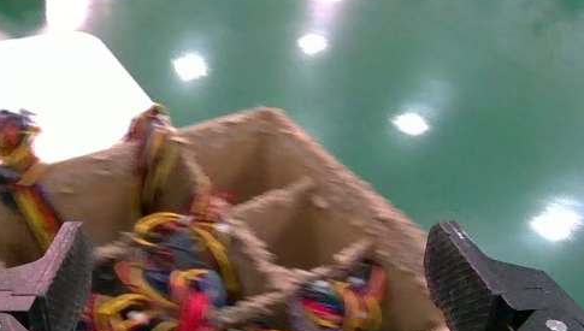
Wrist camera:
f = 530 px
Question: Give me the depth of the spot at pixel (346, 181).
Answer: About 44.6 centimetres.

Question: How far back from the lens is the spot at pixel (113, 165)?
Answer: About 41.3 centimetres.

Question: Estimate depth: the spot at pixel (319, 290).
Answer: About 33.9 centimetres.

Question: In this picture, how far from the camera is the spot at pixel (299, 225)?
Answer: About 47.7 centimetres.

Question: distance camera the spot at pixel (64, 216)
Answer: About 40.2 centimetres.

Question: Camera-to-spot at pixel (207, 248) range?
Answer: About 35.2 centimetres.

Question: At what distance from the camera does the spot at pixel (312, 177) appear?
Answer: About 47.0 centimetres.

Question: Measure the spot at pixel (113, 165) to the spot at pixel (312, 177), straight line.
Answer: About 17.1 centimetres.

